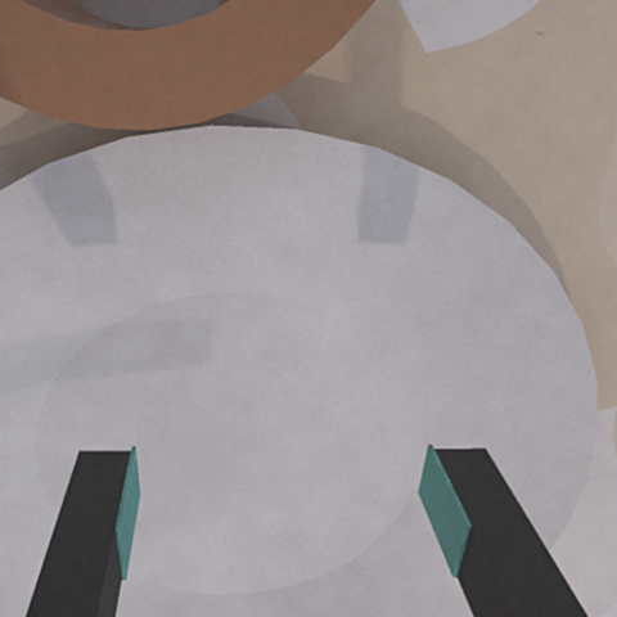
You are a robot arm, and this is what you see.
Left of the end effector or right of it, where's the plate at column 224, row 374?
left

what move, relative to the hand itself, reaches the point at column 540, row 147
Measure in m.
right 0.078 metres, then up 0.055 metres, then forward 0.070 metres

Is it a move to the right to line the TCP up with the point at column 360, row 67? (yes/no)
yes

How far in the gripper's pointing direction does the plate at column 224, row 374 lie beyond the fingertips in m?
0.064 metres

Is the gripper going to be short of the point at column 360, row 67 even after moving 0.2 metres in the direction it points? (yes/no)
no

